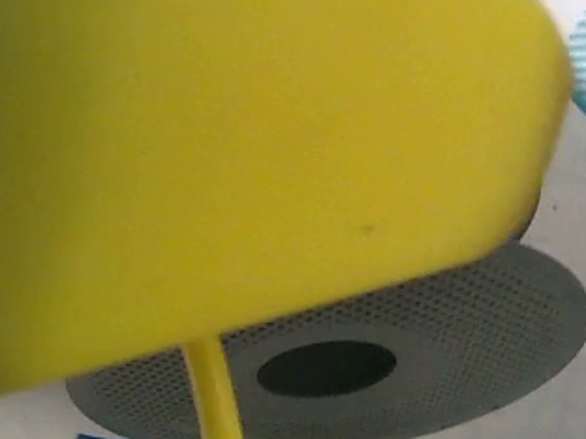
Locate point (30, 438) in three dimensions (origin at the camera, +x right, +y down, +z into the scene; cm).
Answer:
(-12.6, 10.5, 34.6)

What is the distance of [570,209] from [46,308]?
0.520 m

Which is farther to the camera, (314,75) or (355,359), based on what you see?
(355,359)

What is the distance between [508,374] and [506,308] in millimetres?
61

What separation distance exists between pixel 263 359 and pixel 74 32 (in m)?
0.250

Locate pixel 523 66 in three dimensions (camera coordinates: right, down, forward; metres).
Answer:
(0.013, -0.009, 0.043)

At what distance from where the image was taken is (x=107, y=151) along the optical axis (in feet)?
0.106

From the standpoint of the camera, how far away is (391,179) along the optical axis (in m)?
0.040

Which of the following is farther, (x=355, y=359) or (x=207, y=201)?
(x=355, y=359)

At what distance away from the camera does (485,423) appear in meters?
0.405

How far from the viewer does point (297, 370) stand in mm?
297

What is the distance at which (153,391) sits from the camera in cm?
28.1

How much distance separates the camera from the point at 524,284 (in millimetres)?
242

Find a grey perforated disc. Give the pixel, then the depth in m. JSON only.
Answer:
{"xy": [457, 336], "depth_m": 0.270}

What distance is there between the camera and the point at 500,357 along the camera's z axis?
0.289 metres

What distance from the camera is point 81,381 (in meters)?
0.267

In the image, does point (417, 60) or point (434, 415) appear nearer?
point (417, 60)
